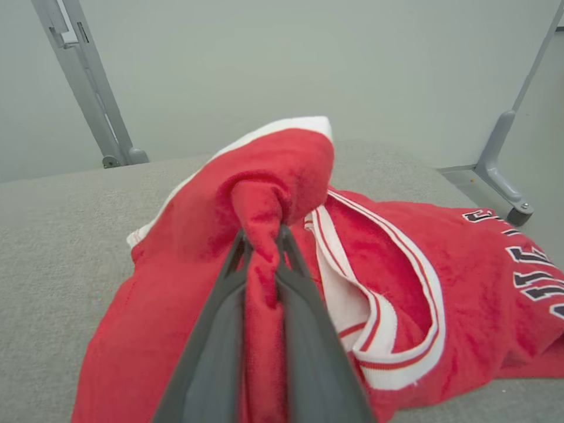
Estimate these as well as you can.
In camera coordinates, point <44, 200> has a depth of 289 millimeters.
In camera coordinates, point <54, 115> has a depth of 513 millimeters.
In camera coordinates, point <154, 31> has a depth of 463 millimeters.
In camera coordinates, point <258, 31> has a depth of 497 millimeters.
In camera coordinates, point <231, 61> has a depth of 519 millimeters.
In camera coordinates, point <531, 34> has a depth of 624 millimeters.
